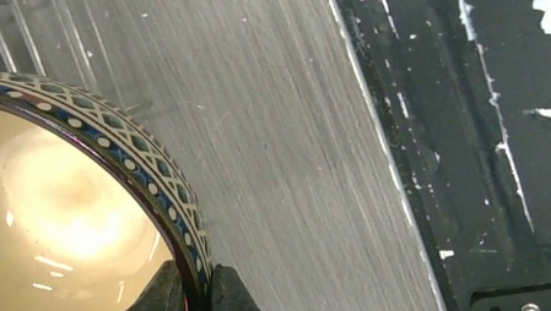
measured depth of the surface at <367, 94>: 0.36 m.
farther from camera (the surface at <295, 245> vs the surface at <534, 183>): The surface at <295, 245>.
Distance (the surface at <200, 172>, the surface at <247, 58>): 0.10 m.
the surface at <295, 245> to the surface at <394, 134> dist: 0.12 m.
